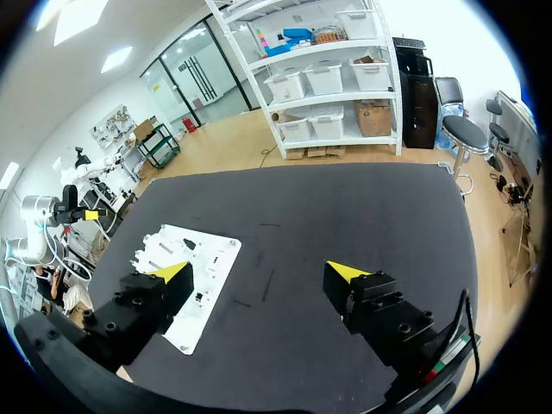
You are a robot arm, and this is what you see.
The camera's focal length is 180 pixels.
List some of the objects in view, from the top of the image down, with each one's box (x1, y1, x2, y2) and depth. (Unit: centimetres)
white plastic storage bin: [303, 60, 343, 95]; 100.8 cm
white plastic storage bin: [349, 60, 391, 91]; 84.5 cm
white plastic storage bin: [264, 67, 304, 103]; 114.8 cm
white metal shelf: [267, 80, 396, 112]; 101.4 cm
brown cardboard box: [354, 99, 392, 137]; 108.1 cm
white plastic storage bin: [308, 105, 344, 140]; 125.5 cm
white plastic storage bin: [276, 117, 313, 142]; 141.7 cm
brown cardboard box: [133, 120, 154, 142]; 261.8 cm
white metal shelf: [283, 131, 397, 149]; 111.4 cm
brown cardboard box: [326, 146, 346, 158]; 139.4 cm
brown cardboard box: [307, 147, 326, 158]; 150.5 cm
brown cardboard box: [286, 148, 304, 160]; 162.1 cm
white plastic board: [133, 224, 242, 354]; 35.2 cm

